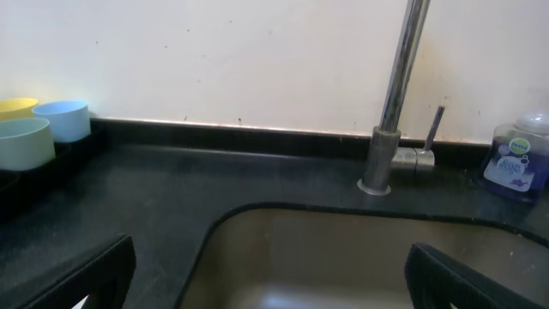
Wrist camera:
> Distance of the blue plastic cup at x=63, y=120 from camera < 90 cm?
Yes
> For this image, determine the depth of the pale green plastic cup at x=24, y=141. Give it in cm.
The pale green plastic cup at x=24, y=141 sits about 37.0 cm away.
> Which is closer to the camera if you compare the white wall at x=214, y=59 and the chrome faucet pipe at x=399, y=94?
The chrome faucet pipe is the nearer one.
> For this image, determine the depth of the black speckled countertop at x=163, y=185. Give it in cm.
Approximately 41.4 cm.
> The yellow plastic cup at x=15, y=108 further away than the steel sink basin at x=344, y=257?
Yes
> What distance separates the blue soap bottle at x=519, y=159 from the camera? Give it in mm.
Roughly 399 mm from the viewpoint.
